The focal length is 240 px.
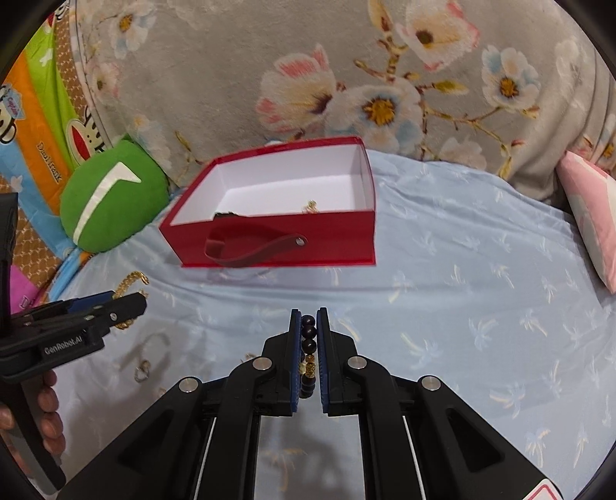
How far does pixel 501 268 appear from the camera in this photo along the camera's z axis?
279 mm

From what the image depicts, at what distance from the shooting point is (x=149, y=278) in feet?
1.20

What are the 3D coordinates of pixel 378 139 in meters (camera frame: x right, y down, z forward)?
(0.150, -0.262, 0.460)

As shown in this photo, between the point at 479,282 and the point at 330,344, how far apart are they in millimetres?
293

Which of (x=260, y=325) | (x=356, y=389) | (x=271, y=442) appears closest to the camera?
(x=356, y=389)

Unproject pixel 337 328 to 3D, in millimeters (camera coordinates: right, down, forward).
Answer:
(30, 78, 257)

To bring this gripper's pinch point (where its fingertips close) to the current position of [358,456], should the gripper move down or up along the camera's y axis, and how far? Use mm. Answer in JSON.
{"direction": "down", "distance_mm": 133}

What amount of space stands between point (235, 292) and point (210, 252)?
0.214ft

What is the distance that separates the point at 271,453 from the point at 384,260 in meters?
0.28

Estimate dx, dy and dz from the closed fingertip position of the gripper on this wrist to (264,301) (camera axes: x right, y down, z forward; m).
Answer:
(-0.060, 0.018, 0.171)

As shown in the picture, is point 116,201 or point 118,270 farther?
point 116,201

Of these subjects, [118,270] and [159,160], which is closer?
[118,270]

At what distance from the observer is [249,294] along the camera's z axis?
31.2 cm

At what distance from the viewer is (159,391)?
0.20 meters

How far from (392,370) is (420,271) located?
15.0cm

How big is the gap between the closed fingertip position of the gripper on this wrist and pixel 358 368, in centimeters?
6.1

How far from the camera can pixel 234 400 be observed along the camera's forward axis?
0.05 metres

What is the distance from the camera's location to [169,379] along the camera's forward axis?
8.63 inches

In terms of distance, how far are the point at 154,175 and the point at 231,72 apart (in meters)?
0.36

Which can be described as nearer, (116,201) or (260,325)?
(260,325)

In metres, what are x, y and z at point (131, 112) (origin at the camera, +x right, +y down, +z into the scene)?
(-0.472, -0.385, 0.400)

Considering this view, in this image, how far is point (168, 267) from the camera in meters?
0.38

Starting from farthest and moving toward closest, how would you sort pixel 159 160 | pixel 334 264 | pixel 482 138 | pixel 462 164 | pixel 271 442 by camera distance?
pixel 159 160, pixel 462 164, pixel 482 138, pixel 334 264, pixel 271 442

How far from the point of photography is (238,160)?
0.48 metres

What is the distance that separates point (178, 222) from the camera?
0.37 metres

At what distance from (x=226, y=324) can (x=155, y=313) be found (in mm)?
133

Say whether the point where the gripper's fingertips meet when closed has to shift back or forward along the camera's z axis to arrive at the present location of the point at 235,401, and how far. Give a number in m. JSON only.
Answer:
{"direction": "back", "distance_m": 0.075}
